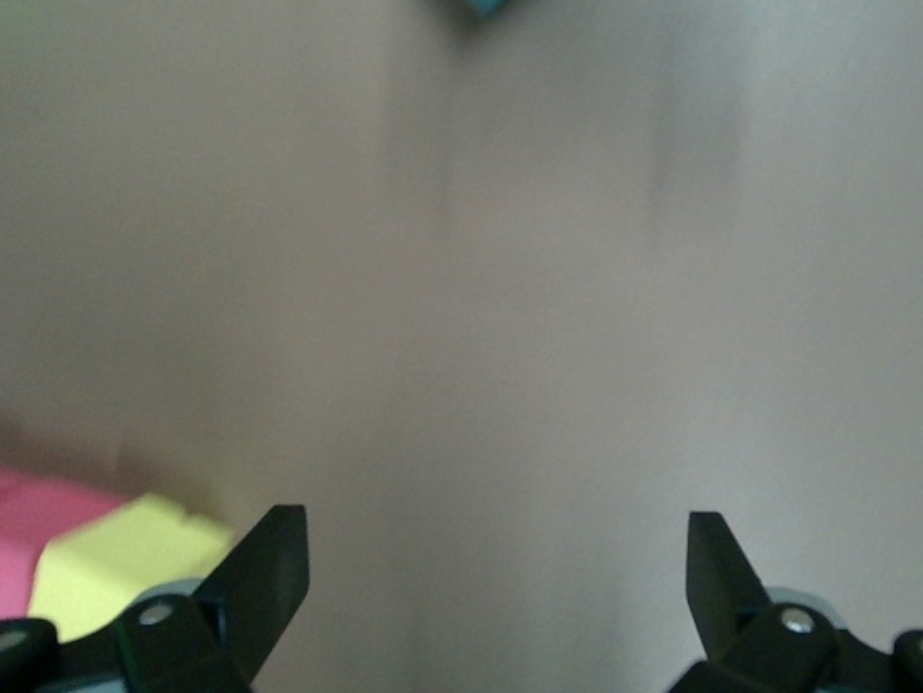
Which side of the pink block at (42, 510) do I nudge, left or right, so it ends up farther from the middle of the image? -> right
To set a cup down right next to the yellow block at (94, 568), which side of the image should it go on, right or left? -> left
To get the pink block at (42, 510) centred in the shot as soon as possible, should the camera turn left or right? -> left
